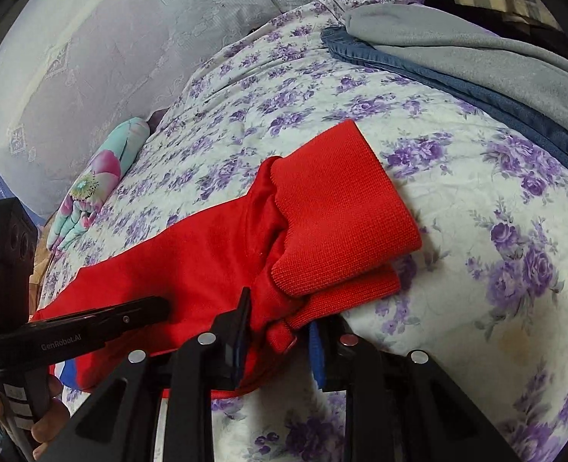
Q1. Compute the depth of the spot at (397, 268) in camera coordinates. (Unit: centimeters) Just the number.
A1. 9.5

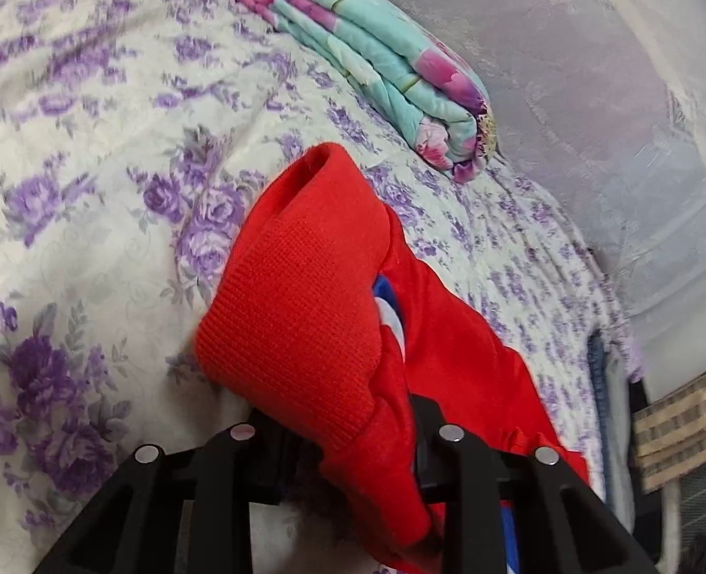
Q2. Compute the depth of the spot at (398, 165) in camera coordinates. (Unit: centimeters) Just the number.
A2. 27.5

